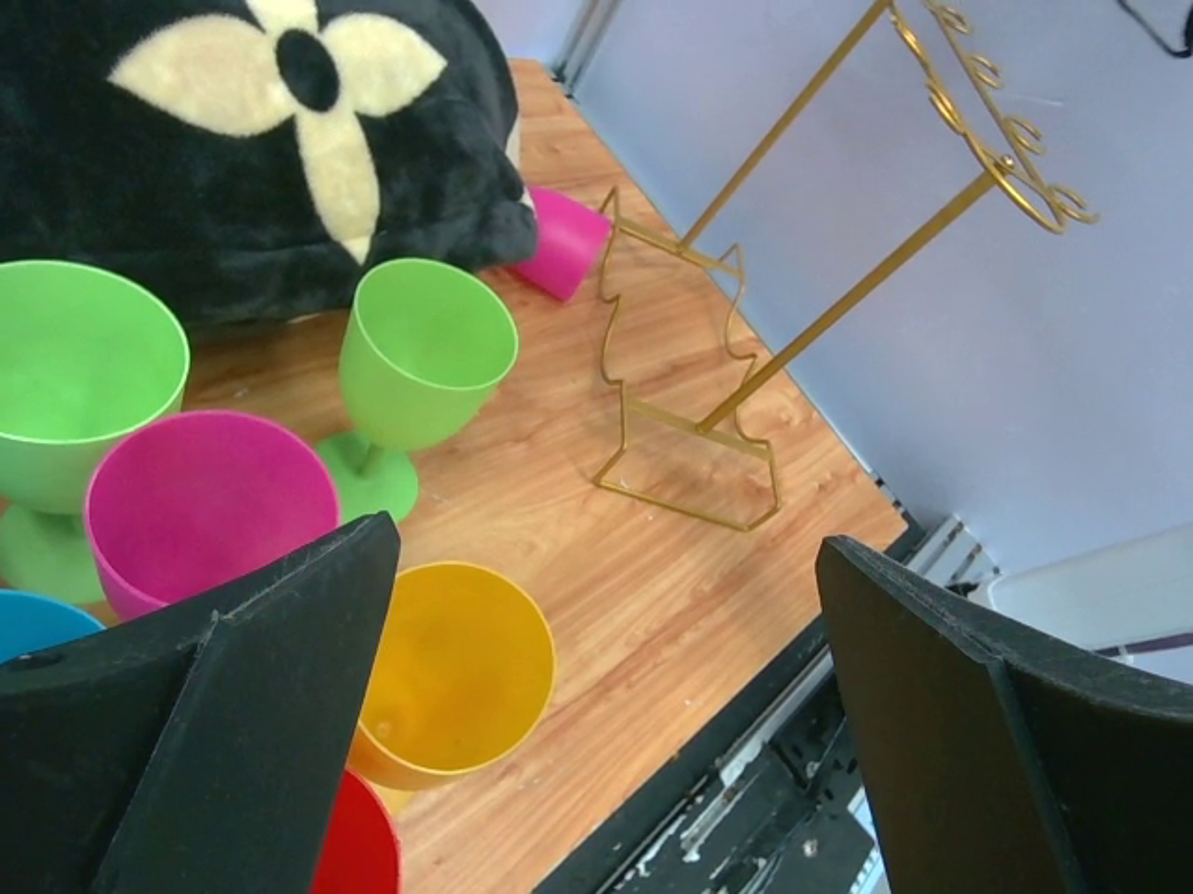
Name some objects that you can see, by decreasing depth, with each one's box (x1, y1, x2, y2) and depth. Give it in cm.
- green plastic goblet: [317, 259, 518, 522], 41.9 cm
- gold wire rack: [593, 0, 1098, 531], 41.7 cm
- black floral pillow: [0, 0, 535, 324], 34.1 cm
- yellow plastic goblet: [350, 562, 555, 793], 34.0 cm
- green plastic goblet: [0, 261, 190, 603], 31.9 cm

